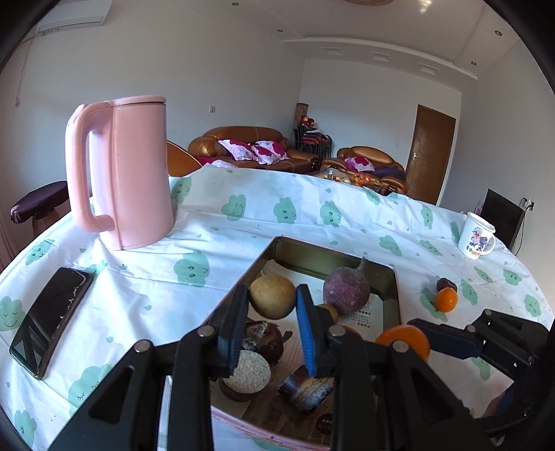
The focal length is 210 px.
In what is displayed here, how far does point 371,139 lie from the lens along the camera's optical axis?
144.23 inches

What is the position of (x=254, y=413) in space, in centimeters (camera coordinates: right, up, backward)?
(-1.2, -12.7, -11.4)

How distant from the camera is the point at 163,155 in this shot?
0.271m

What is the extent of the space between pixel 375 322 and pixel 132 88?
258.1 centimetres

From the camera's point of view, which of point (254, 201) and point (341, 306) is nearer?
point (341, 306)

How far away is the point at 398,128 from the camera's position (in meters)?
3.287

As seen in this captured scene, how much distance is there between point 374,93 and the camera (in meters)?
3.239

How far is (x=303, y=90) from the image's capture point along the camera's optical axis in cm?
396.9

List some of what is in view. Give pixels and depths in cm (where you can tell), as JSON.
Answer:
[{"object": "dark fruit", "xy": [264, 342], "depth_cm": 15.0}, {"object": "purple round fruit", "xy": [346, 290], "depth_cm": 19.1}, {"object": "pink tin box", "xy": [333, 252], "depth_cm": 23.8}, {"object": "white printed mug", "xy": [476, 236]}, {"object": "pink kettle", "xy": [132, 173], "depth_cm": 23.0}, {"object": "tan round fruit", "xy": [273, 297], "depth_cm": 10.8}]

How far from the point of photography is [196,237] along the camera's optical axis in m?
0.299

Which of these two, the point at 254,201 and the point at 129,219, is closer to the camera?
the point at 129,219

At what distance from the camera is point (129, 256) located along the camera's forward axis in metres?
0.247

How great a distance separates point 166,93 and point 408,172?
4.359m

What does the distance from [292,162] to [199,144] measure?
55.89 inches

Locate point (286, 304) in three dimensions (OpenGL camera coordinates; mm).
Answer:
(8, -35, -109)

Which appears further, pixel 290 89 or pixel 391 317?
pixel 290 89

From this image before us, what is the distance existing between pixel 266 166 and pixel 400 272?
2.484 m

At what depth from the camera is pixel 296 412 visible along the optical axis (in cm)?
11.6
